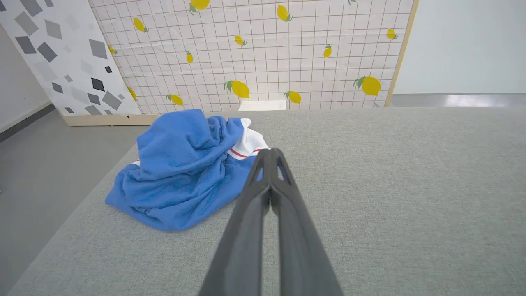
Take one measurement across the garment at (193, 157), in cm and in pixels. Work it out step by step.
Actual span ≈ 18.6 cm
Edges: (155, 227), (217, 115)
Span in the image = sqrt((217 - 155)^2 + (227 - 115)^2) = 128 px
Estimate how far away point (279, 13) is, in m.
0.758
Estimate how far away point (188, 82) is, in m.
0.973
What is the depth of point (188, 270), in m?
0.203
